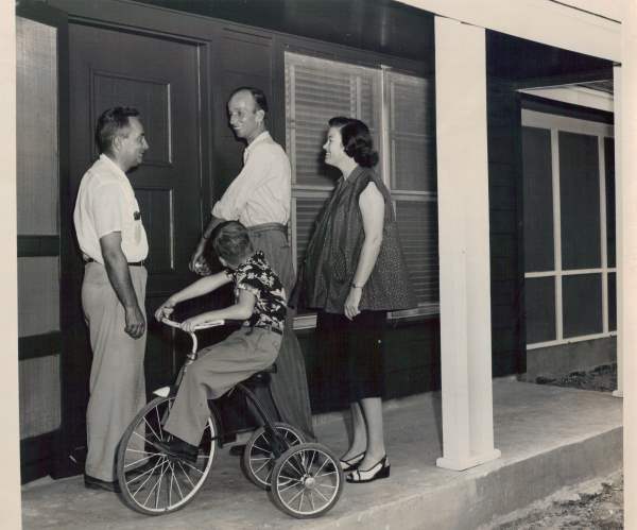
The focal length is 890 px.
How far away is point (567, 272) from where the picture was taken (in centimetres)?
954

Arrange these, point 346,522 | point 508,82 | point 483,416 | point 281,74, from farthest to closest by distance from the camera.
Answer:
point 508,82 > point 281,74 > point 483,416 > point 346,522

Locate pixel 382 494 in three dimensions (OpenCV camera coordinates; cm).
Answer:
(32, 113, 440)

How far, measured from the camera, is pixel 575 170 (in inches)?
384

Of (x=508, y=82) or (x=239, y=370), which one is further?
(x=508, y=82)

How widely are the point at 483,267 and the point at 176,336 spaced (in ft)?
6.00

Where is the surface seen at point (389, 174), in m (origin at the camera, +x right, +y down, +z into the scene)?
(0.54, -0.69, 6.85)

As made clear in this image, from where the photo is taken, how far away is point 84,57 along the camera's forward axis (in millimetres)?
4836

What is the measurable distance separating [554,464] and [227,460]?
1.97m

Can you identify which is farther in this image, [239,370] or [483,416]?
[483,416]

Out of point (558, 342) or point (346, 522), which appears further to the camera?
point (558, 342)

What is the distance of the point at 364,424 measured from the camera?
4.82 meters

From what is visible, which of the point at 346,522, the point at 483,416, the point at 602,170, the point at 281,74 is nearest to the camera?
the point at 346,522

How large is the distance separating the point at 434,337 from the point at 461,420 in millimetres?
2425

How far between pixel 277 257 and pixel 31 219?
4.29 ft

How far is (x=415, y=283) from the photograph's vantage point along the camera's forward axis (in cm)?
712

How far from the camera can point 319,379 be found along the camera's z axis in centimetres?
619

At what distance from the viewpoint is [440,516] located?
453 centimetres

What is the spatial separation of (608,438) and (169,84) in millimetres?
3650

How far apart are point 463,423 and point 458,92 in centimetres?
176

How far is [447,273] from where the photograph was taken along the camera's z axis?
4.81 m

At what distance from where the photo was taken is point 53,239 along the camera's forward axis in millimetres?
4648

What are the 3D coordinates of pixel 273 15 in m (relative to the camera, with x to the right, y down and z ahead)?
(-0.28, -1.53, 5.48)
